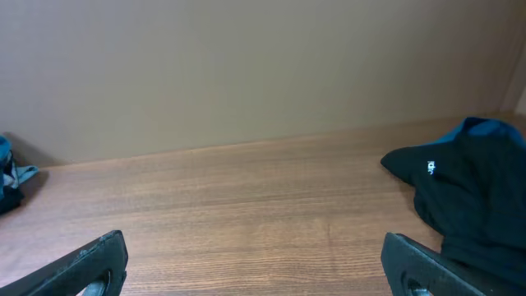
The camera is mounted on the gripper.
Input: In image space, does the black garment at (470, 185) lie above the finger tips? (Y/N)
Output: Y
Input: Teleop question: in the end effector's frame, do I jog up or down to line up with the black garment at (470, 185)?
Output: down
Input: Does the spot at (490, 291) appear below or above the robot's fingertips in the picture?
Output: below
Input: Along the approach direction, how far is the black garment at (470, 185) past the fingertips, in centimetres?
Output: 22.2 centimetres
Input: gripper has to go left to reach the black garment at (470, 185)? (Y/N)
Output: N
